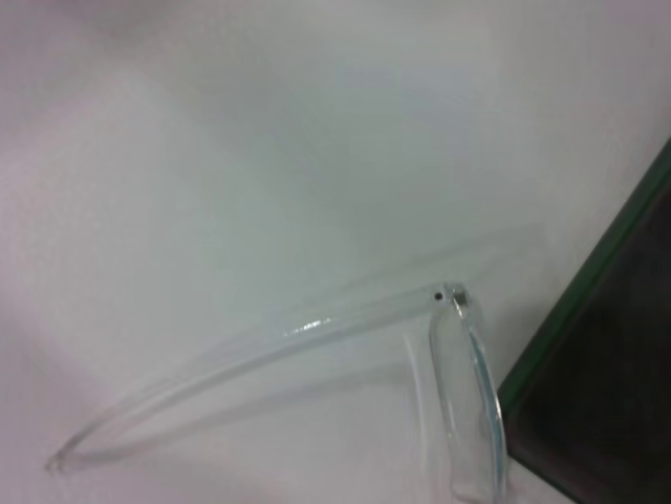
Say the depth of the case located at x=614, y=390.
224 mm
What distance separates the surface at x=235, y=384 from the camera?
229 mm
From this vantage point, how far off is the surface at x=655, y=316?
224 mm
In this picture, how far from the camera is the surface at x=324, y=185?
233 mm
How far into the scene is the surface at x=418, y=458, counting from the camera?
233 mm
Taking depth into account, what's the distance between the surface at x=235, y=384 and the case located at x=614, y=390?
134 mm
